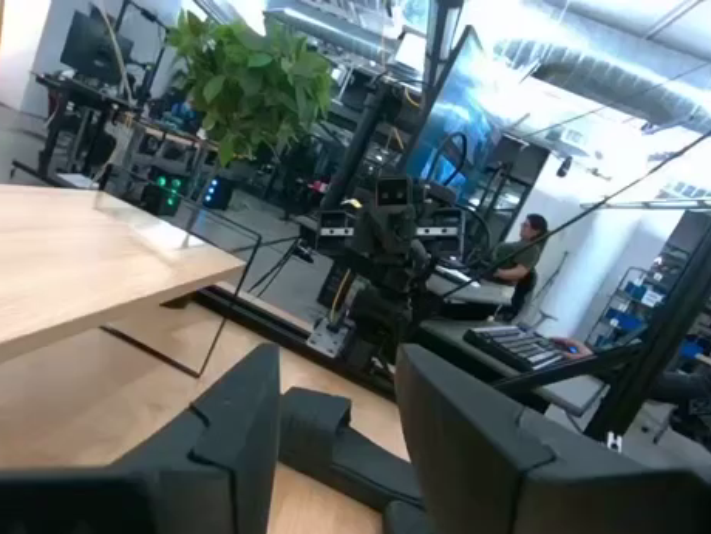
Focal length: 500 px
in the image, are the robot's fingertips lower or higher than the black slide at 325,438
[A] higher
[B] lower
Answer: A
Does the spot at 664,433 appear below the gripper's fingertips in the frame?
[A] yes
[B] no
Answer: A
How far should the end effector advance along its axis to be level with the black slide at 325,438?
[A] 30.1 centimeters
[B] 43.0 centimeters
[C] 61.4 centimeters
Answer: A
